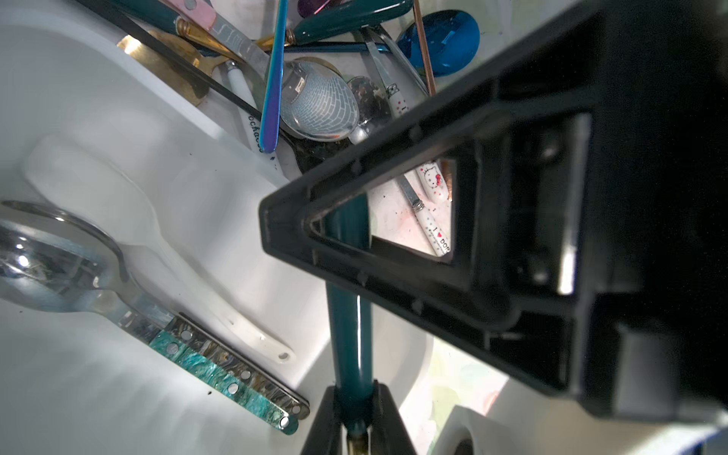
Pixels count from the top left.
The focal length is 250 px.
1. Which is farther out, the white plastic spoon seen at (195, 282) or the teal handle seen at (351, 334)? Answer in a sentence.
Between the teal handle seen at (351, 334) and the white plastic spoon seen at (195, 282), the one that lies farther from the camera is the white plastic spoon.
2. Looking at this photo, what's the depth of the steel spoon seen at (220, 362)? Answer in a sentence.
The depth of the steel spoon seen at (220, 362) is 17.1 centimeters.
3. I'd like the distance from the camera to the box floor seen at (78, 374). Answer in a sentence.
The box floor seen at (78, 374) is at a depth of 15.9 centimeters.
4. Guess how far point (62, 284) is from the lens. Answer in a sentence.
From where the picture was taken, point (62, 284) is about 13.4 centimeters away.
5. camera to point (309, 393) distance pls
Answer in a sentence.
Looking through the camera, point (309, 393) is about 19.3 centimeters away.
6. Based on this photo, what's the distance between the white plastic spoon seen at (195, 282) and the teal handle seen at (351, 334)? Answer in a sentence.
In the real scene, the white plastic spoon seen at (195, 282) and the teal handle seen at (351, 334) are separated by 13.8 centimeters, point to point.
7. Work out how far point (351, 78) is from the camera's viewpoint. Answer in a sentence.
The distance between the lens and point (351, 78) is 17.8 centimeters.
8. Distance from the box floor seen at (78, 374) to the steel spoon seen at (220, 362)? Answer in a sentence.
The box floor seen at (78, 374) lies at a distance from the steel spoon seen at (220, 362) of about 8.4 centimeters.
